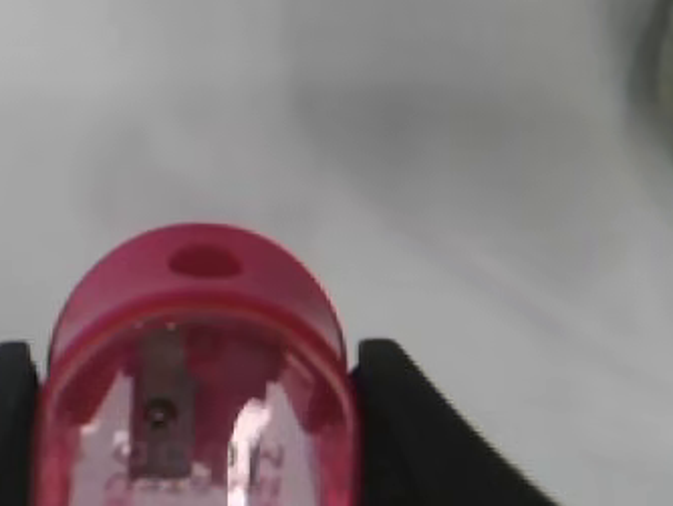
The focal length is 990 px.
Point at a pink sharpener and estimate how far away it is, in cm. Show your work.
Position in the image: (196, 414)
Edges: (41, 394), (356, 414)
Size in the image = √((356 − 41)² + (414 − 394)²) = 316 px
True size ≈ 3.2 cm
Depth = focal length × true size ÷ size in the image = 990 × 3.2 ÷ 316 = 10.0 cm
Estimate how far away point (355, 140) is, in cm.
15.6
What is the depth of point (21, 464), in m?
0.096
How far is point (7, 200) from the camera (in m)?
0.158
